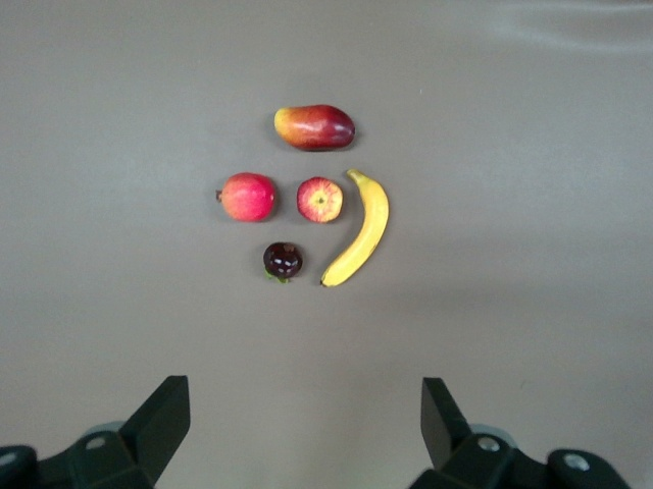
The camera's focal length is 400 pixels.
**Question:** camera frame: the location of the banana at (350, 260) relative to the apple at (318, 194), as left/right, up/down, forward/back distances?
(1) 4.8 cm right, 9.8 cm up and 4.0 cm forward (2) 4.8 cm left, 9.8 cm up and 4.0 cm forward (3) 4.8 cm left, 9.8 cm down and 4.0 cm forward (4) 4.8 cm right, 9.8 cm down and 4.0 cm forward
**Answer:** 4

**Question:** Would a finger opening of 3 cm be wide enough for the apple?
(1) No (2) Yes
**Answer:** 1

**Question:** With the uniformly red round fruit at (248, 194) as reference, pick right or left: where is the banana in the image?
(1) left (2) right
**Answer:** 2

